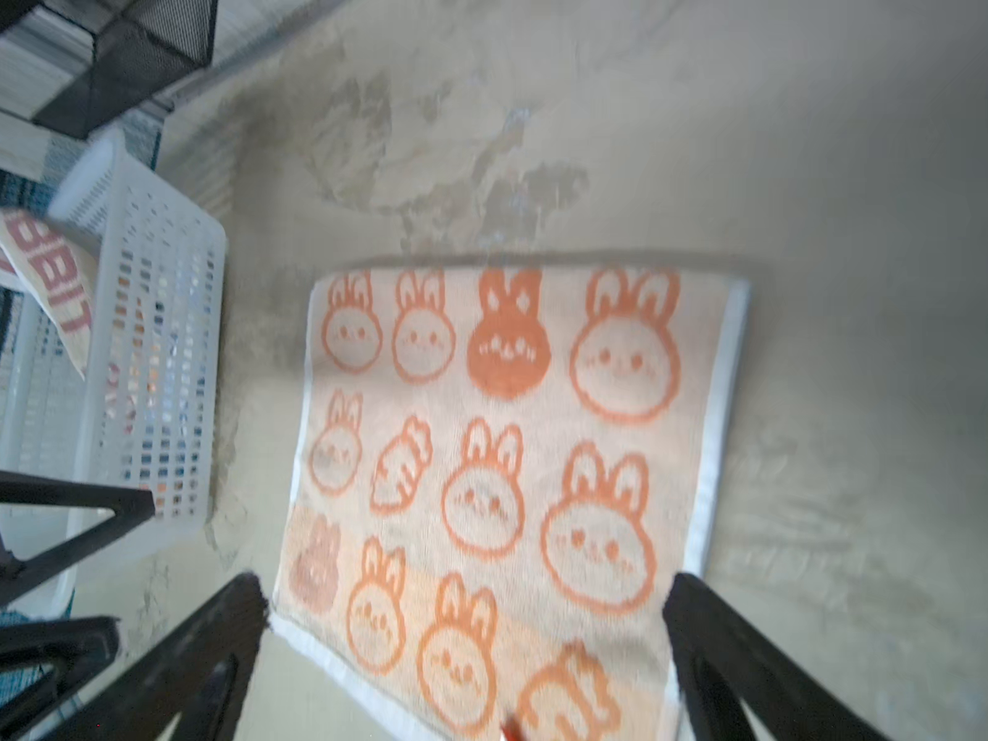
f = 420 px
Of the white basket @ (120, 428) and the towel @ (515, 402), the manipulator's fingertips sit nearer to the towel.
